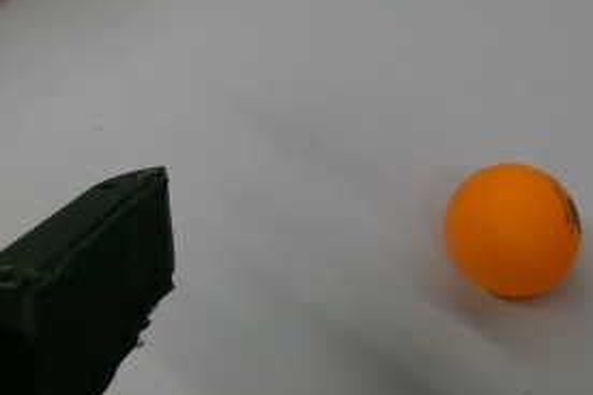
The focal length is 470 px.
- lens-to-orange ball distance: 0.132 m
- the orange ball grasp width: 0.038 m
